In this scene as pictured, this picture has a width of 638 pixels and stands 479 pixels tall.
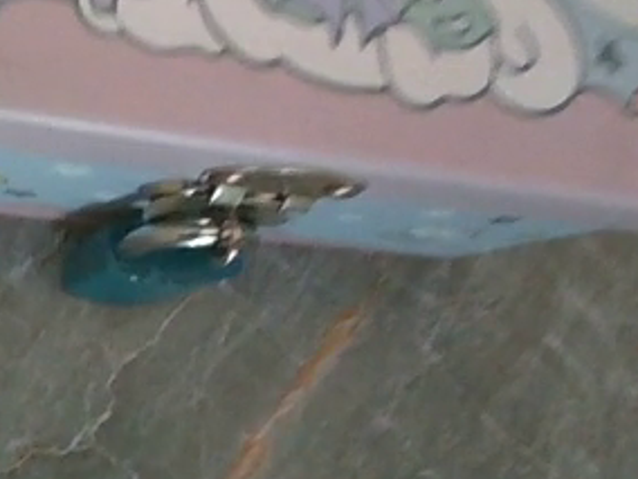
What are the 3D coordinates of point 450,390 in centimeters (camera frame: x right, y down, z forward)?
(2.8, 3.2, 20.0)

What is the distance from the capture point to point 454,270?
20.6 centimetres

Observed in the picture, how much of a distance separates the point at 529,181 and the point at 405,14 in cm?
2.8

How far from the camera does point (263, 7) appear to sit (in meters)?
0.104

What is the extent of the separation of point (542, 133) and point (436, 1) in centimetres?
2.4

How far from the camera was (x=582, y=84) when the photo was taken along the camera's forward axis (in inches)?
5.07

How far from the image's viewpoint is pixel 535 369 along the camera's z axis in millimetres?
213

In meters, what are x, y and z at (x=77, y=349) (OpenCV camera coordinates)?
(-0.044, 0.020, 0.161)

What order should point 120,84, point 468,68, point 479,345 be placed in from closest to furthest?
point 120,84
point 468,68
point 479,345

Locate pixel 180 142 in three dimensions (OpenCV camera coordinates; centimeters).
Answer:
(-1.5, -1.1, 9.8)

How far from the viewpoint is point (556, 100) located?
12.6 centimetres

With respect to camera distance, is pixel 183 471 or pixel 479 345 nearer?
pixel 183 471

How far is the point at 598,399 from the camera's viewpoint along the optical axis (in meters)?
0.221

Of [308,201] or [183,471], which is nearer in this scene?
[308,201]

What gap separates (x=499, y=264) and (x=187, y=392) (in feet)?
0.270

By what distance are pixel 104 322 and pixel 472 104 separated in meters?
0.083

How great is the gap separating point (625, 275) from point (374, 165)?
0.142 meters

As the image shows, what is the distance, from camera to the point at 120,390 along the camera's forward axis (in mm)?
164

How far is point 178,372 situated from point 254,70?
0.273ft

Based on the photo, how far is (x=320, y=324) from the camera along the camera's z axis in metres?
0.187

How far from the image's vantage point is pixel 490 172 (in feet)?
0.389

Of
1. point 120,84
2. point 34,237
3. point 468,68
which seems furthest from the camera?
point 34,237

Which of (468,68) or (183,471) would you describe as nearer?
(468,68)
